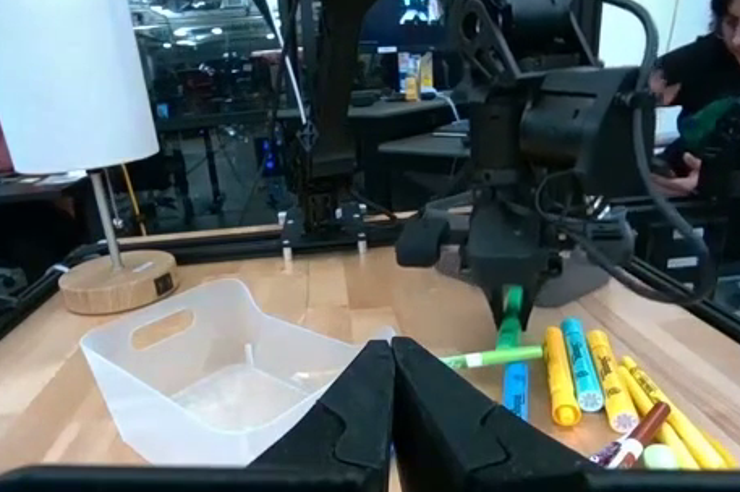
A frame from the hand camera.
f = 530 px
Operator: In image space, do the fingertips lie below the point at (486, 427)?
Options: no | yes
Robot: no
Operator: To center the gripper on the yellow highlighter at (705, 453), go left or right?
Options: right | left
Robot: right
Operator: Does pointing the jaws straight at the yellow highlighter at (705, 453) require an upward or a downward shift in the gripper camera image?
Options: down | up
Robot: down
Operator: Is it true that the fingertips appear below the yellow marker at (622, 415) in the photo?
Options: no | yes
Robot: no
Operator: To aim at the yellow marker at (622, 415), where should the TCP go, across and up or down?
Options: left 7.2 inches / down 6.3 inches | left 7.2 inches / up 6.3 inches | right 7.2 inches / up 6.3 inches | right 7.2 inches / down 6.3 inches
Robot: right 7.2 inches / down 6.3 inches
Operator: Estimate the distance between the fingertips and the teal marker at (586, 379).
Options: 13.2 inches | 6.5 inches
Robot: 13.2 inches
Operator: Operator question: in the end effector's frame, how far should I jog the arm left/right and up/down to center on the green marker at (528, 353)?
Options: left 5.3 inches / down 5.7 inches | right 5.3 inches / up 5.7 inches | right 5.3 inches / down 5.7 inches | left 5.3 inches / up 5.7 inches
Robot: right 5.3 inches / down 5.7 inches
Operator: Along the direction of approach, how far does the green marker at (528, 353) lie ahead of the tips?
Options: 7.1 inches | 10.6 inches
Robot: 10.6 inches
